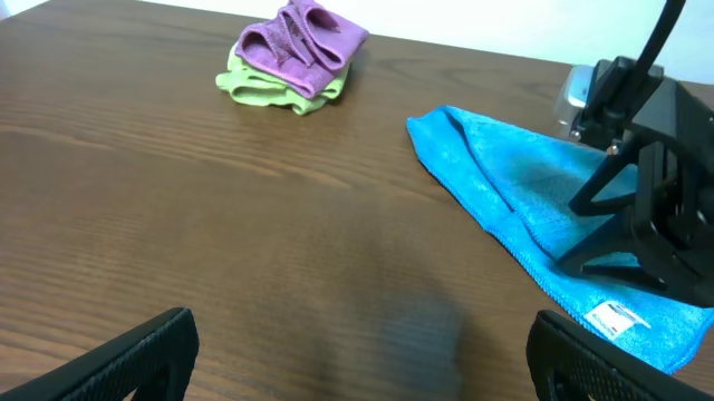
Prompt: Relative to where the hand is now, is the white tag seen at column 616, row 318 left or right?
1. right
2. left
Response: 1. right

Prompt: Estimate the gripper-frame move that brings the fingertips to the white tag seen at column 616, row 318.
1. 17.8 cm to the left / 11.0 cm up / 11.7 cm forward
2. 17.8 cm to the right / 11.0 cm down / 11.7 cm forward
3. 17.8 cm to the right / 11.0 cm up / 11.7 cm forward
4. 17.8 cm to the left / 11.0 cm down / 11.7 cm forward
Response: 2. 17.8 cm to the right / 11.0 cm down / 11.7 cm forward

